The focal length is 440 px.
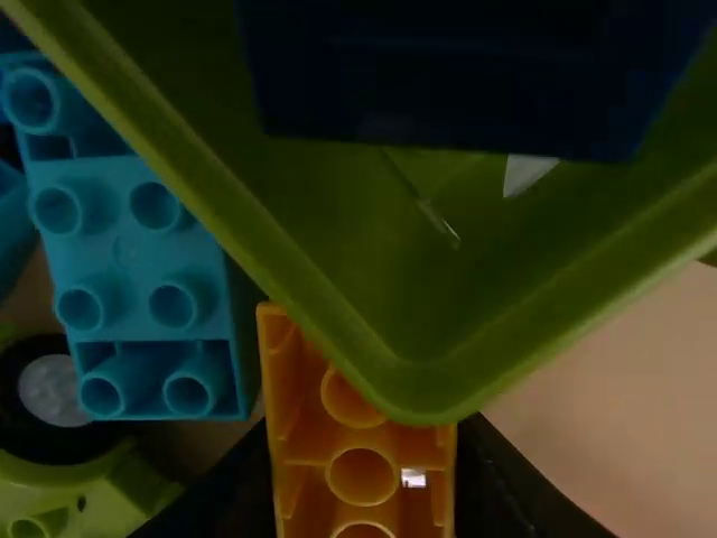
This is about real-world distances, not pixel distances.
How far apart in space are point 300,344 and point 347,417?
0.015 meters

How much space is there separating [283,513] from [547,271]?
5.8cm

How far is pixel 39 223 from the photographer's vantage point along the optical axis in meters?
0.070

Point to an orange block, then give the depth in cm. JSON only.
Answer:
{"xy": [361, 472], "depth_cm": 7.3}

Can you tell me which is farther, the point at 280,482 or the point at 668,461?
the point at 668,461

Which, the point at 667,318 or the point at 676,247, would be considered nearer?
the point at 676,247

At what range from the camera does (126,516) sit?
8.9cm

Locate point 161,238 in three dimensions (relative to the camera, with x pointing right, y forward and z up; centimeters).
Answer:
(-3.4, 7.2, 0.6)

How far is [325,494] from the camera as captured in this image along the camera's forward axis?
7.9 cm

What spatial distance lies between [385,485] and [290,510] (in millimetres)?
17

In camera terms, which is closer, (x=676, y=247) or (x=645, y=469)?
(x=676, y=247)

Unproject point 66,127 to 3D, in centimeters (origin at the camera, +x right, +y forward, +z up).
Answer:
(-4.6, 6.7, 2.2)

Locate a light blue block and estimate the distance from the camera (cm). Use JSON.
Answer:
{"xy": [145, 270], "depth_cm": 7.3}

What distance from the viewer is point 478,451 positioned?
0.236ft

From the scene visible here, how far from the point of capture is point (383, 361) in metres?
0.049

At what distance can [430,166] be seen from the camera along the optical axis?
8.0cm

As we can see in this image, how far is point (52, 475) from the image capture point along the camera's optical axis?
80 mm

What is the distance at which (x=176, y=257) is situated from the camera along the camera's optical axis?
7.3 cm

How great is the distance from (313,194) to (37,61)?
49 millimetres
